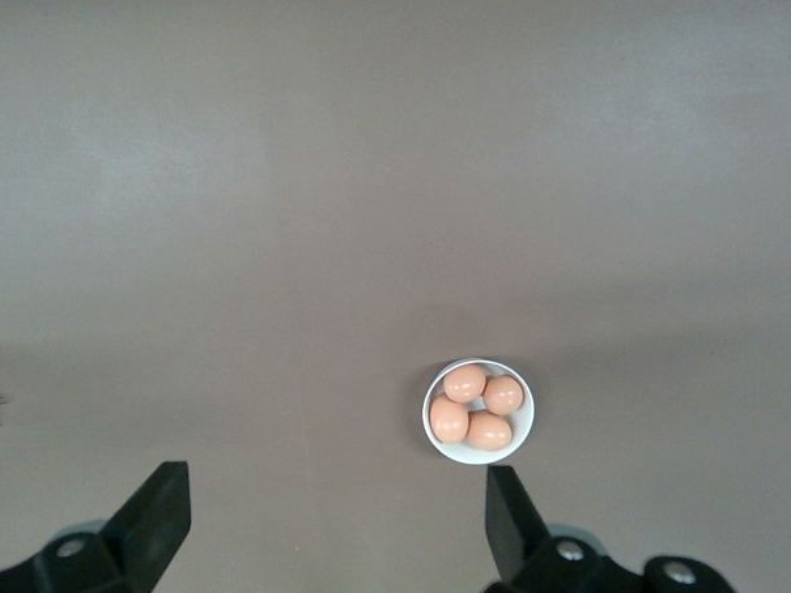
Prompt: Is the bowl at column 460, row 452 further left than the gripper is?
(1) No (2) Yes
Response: 1

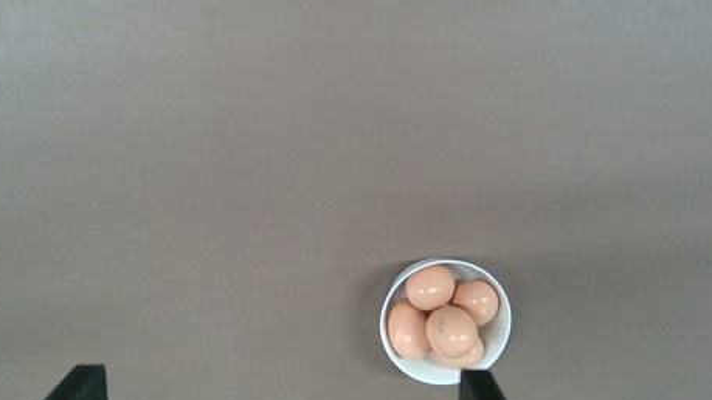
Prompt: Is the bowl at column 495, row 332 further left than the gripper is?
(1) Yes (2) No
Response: 2

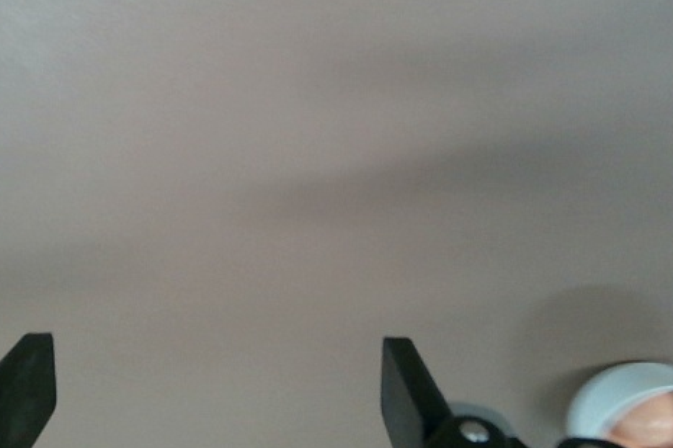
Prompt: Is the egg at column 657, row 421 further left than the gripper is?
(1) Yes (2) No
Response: 2

